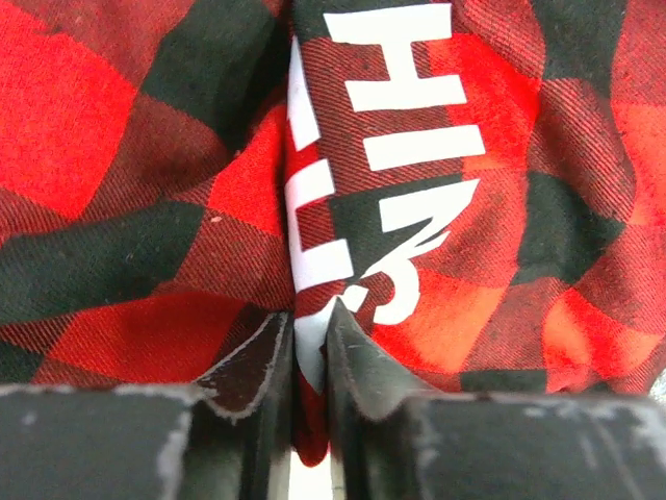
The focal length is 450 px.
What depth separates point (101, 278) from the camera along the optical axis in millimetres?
115

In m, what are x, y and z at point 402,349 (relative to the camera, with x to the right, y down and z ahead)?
(0.023, 0.034, 0.153)

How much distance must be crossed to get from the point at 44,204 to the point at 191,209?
40 mm

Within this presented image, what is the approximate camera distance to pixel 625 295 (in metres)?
0.155

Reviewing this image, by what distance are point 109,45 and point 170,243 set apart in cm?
5.5

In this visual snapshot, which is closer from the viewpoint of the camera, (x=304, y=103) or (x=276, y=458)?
(x=276, y=458)

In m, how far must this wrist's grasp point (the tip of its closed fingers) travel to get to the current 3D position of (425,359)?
0.044

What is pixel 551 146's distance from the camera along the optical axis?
13.9 centimetres

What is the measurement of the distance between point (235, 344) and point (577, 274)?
118 mm

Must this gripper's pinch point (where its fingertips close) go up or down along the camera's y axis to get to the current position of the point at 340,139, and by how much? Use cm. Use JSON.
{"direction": "up", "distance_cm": 4.7}

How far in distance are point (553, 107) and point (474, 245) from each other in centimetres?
4.6

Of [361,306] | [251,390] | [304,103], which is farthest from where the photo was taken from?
[361,306]

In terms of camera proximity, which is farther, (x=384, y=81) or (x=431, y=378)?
(x=431, y=378)

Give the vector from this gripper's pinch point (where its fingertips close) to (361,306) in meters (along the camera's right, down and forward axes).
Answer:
(0.016, -0.001, -0.007)

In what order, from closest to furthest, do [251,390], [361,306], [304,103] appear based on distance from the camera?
[251,390] → [304,103] → [361,306]

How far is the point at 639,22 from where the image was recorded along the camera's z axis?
5.52 inches

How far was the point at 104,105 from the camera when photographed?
0.391ft

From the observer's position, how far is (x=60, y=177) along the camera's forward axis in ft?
0.384

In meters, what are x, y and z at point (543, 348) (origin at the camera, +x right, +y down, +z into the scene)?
(0.078, 0.037, 0.170)

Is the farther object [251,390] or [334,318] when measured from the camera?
[334,318]

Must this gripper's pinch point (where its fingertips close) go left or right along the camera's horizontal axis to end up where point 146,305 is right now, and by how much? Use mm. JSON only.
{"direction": "left", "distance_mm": 44}

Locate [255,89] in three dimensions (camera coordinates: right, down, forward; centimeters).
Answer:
(-2.3, -4.7, 13.1)

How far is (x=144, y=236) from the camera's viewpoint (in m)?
0.115

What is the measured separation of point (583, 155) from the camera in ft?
0.448

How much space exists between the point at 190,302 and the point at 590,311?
0.138 m

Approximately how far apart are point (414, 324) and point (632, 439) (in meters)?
0.119

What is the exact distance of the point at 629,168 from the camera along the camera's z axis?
142 mm
